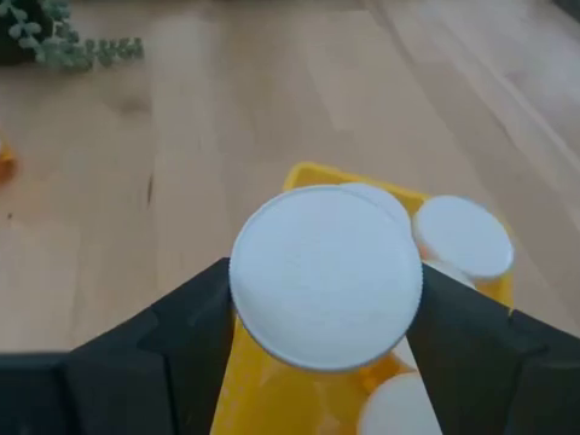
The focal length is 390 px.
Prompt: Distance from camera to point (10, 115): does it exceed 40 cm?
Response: no

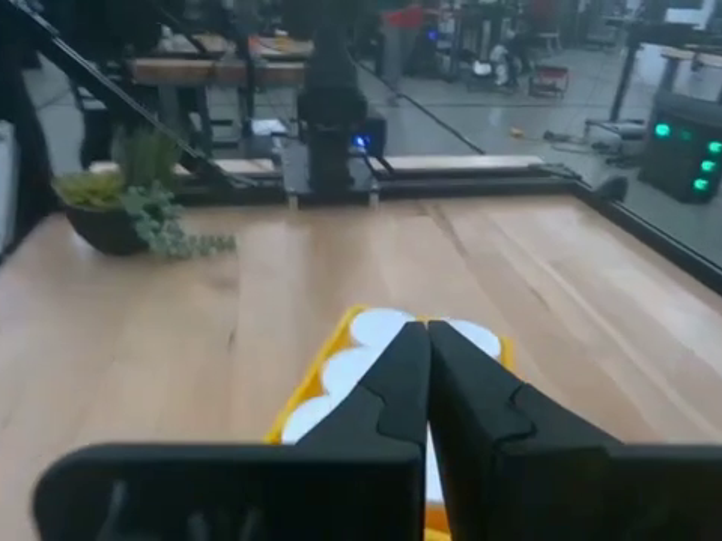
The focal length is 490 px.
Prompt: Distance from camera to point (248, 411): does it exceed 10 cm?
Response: yes

